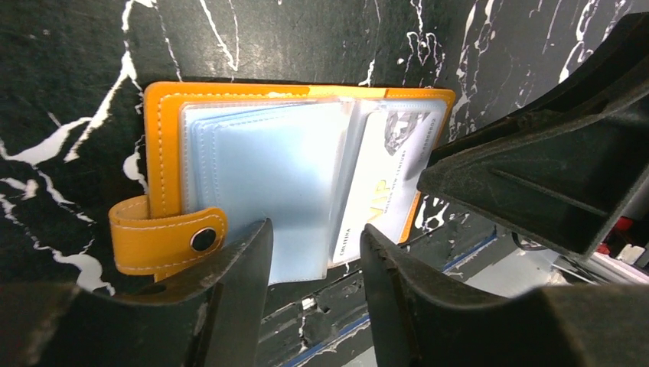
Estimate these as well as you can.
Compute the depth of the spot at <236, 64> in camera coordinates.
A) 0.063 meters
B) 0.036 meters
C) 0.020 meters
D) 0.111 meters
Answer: D) 0.111 meters
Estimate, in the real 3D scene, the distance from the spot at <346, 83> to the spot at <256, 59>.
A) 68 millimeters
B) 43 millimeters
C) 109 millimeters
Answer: B) 43 millimeters
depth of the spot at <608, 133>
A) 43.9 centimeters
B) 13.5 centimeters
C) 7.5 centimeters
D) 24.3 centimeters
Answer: B) 13.5 centimeters
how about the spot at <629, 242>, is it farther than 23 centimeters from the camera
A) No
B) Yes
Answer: A) No
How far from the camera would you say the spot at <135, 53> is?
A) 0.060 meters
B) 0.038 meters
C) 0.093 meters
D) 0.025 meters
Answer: C) 0.093 meters
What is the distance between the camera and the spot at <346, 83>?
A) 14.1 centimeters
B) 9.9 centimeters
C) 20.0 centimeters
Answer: A) 14.1 centimeters
